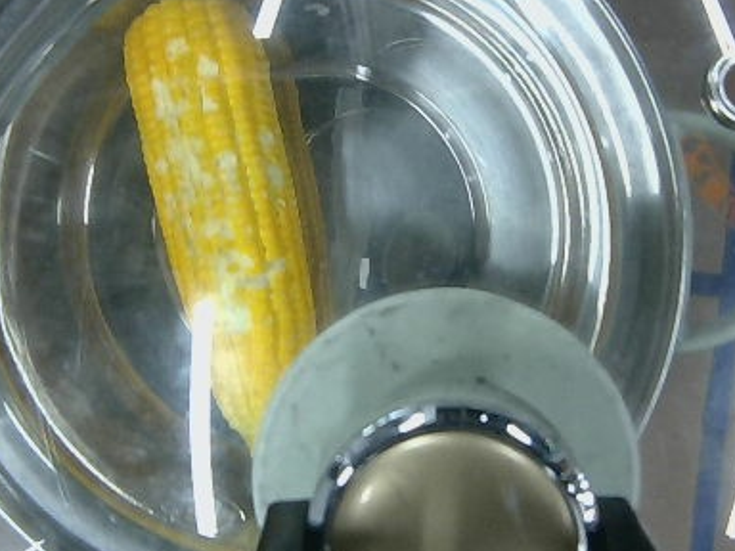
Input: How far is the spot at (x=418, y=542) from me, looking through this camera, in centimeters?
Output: 13.5 cm
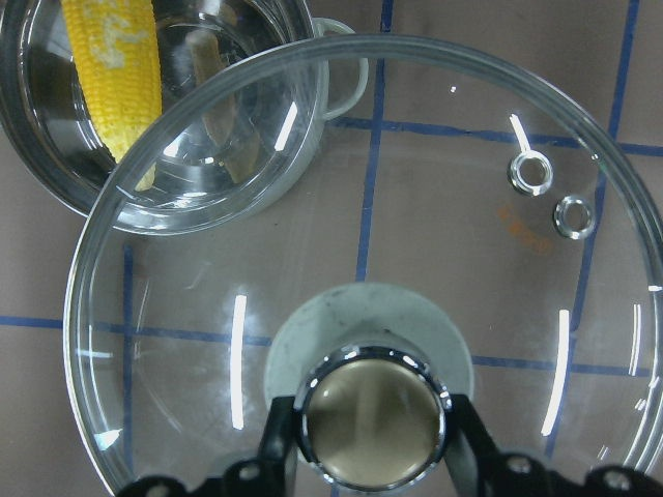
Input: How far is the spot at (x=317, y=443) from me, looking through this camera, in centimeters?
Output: 13.3 cm
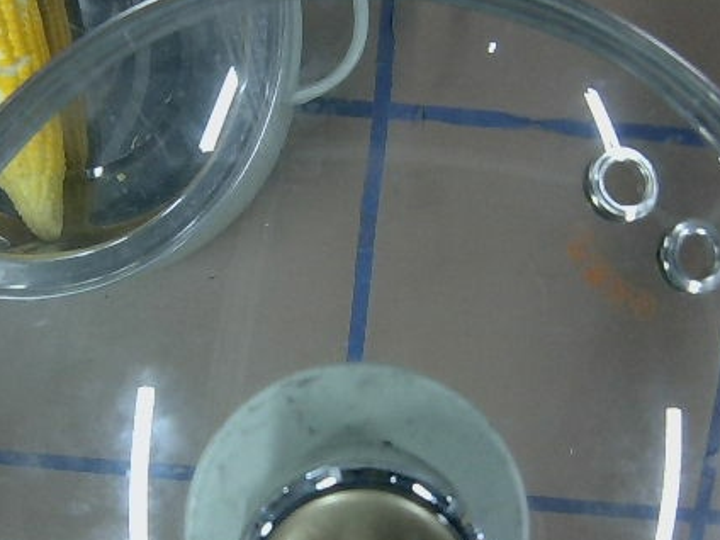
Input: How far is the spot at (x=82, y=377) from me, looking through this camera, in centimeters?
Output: 48.6 cm
